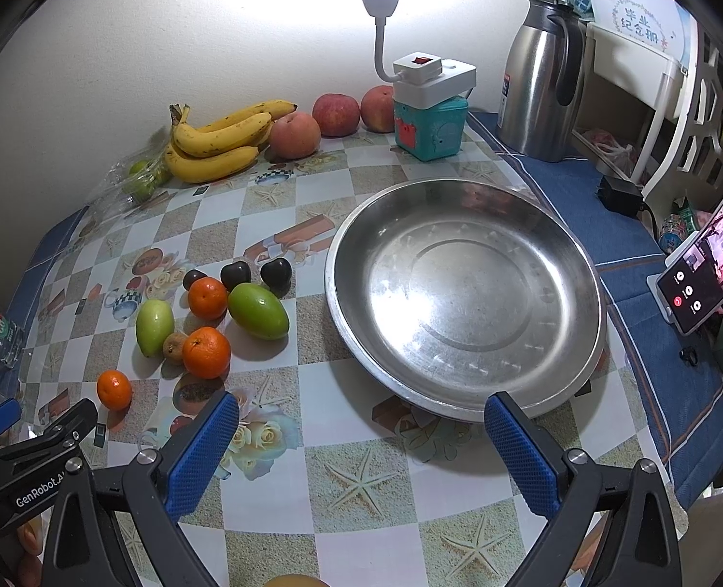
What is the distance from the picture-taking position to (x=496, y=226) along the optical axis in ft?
0.887

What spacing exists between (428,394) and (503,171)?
1.028 ft

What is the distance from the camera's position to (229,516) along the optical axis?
143 mm

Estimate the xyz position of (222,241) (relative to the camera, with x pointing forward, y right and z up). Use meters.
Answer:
(0.290, -0.149, 0.058)

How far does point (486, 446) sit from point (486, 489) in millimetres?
30

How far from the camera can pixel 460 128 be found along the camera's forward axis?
323mm

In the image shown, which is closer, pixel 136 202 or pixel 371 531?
pixel 371 531

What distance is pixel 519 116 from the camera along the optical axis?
33.6 centimetres

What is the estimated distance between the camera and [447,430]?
0.568 feet

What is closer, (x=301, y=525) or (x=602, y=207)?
(x=301, y=525)

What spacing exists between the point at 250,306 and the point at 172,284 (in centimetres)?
13.3

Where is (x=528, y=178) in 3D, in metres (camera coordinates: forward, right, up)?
(0.325, 0.219, 0.154)

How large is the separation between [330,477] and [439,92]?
37.0 centimetres

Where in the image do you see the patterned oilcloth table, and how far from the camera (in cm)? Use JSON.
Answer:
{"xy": [361, 547], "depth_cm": 13.2}

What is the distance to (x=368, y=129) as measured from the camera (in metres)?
0.420

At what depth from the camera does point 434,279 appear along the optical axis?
0.796 feet

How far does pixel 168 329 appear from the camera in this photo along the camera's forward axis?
0.212 metres

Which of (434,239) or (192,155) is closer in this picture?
(434,239)
